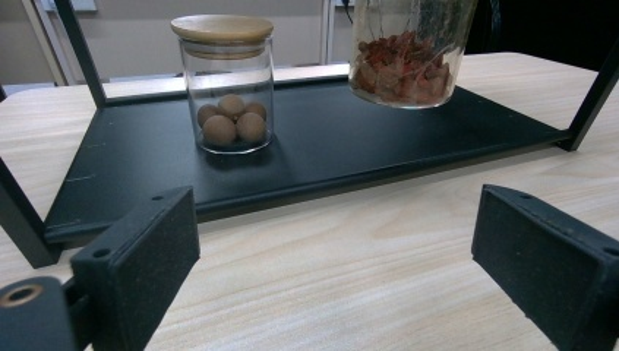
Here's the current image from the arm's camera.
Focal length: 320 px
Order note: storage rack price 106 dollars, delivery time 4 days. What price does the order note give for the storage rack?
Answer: The storage rack's price is 106 dollars.
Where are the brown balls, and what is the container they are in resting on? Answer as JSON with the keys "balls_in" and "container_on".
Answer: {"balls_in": "glass jar", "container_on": "black shelf"}
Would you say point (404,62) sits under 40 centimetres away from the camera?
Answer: Yep
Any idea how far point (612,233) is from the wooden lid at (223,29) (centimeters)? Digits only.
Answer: 26.6
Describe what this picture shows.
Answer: A gripper's two dark jaws face a low black shelf on a pale wooden table, with a lidded glass jar of brown balls on the shelf and a clear container of dried red pieces to its right.
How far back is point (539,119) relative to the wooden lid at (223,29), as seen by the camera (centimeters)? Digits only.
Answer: 13.7
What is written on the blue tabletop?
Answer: The tabletop is pale wood, not blue.
